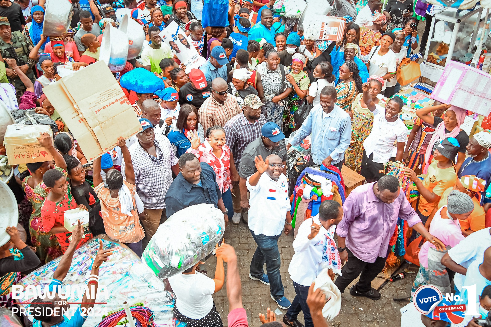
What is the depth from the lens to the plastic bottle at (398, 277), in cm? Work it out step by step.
Opposite edges: (389, 279), (405, 274)
Real span across the line of sight ~ 23.4 cm
Span in pixels = sqrt((405 - 389)**2 + (279 - 274)**2) = 17 px
Focal length ~ 360 px
Distance from the camera = focal length * real span / span in pixels = 360 * 23.4 / 17 = 495.5 cm
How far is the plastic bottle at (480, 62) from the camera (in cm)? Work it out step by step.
Opposite edges: (482, 53), (477, 68)
Real span across the line of sight ~ 30.5 cm
Span in pixels = sqrt((482 - 477)**2 + (68 - 53)**2) = 16 px
Distance from the camera = focal length * real span / span in pixels = 360 * 30.5 / 16 = 686.2 cm
